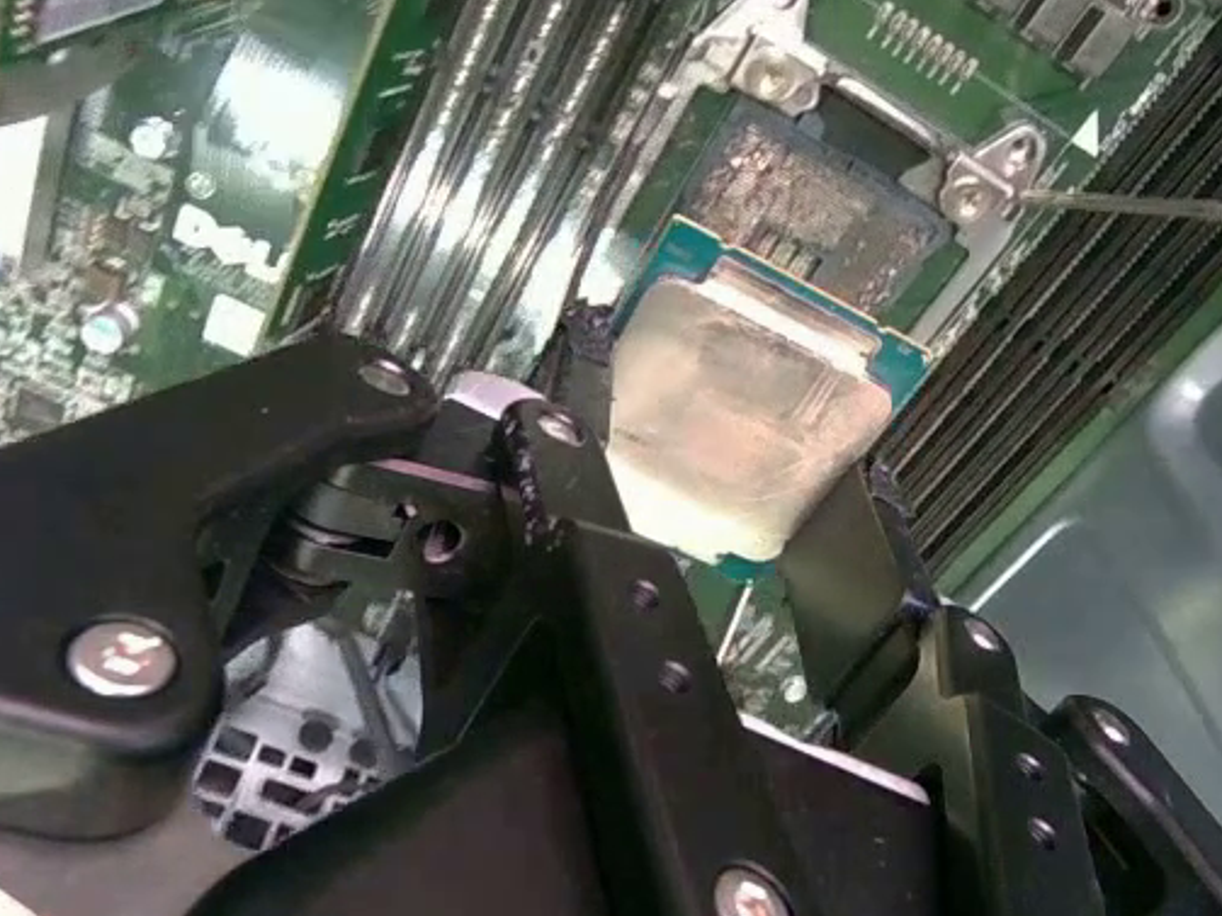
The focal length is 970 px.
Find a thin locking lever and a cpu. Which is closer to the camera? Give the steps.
Thin locking lever: pixel (1194, 210), depth ~ 18.7 cm
Cpu: pixel (744, 416), depth ~ 14.6 cm
Compare the depths: 14.6 < 18.7
Answer: cpu
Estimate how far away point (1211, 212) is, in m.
0.186
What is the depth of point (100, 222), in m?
0.198
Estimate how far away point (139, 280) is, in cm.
20.6
